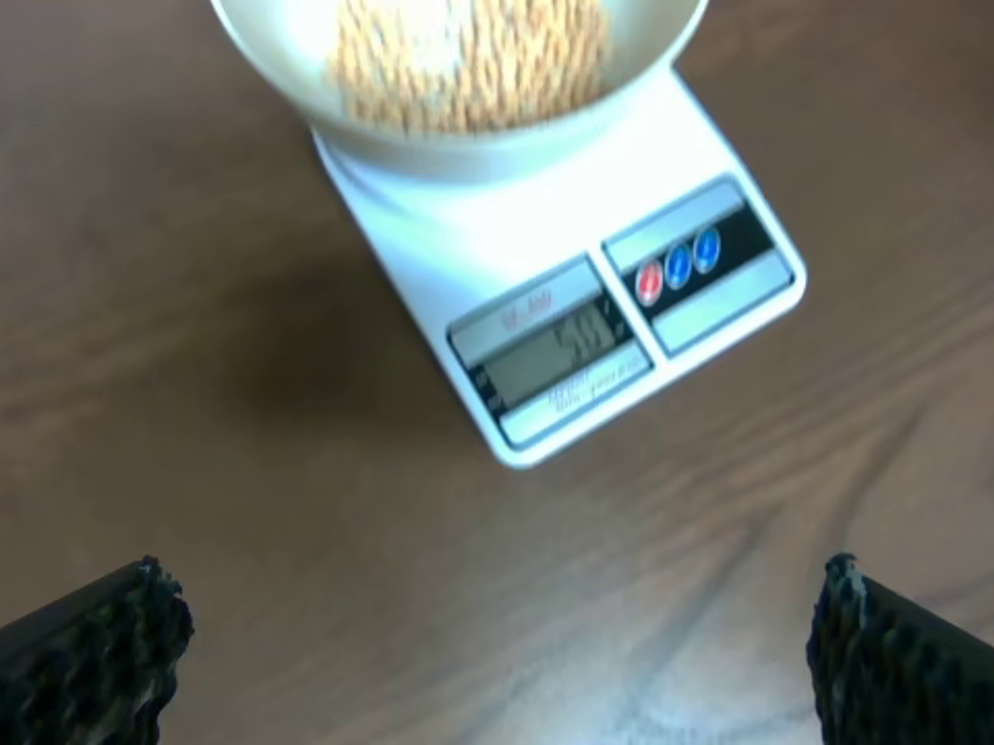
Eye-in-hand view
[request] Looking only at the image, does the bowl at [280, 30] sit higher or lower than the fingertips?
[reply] Higher.
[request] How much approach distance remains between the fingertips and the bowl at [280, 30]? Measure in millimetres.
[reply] 199
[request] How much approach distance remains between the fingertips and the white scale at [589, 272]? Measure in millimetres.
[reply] 193
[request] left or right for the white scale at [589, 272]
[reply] right
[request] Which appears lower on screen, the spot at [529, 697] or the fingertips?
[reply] The spot at [529, 697].
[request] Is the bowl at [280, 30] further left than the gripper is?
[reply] Yes.
